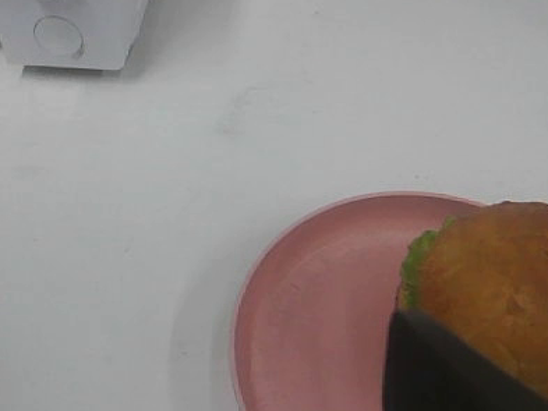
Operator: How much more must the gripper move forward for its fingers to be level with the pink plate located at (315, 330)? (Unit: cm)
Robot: 22.3 cm ahead.
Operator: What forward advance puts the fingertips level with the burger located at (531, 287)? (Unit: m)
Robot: Approx. 0.132 m.
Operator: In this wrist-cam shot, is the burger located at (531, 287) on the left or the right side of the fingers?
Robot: Right, that's it.
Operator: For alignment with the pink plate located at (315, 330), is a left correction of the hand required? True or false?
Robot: False.
